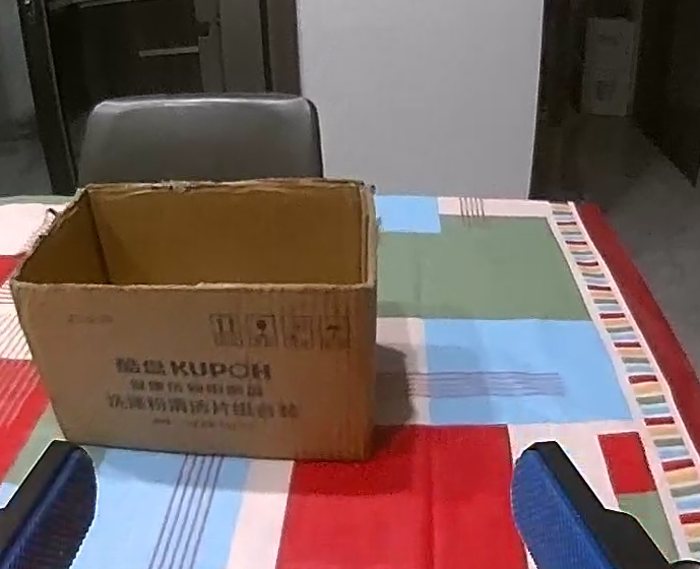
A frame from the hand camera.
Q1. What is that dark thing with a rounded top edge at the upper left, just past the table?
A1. It's the backrest of a dark grey chair.

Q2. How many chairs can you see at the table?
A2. Just one chair.

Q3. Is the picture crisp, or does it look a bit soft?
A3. It looks a bit soft and grainy, with fine details smeared.

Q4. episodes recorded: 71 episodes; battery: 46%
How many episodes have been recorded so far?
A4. 71 episodes

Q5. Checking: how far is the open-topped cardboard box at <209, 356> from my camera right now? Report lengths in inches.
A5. about 15 in

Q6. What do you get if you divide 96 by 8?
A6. Dividing 96 by 8 gives 12.

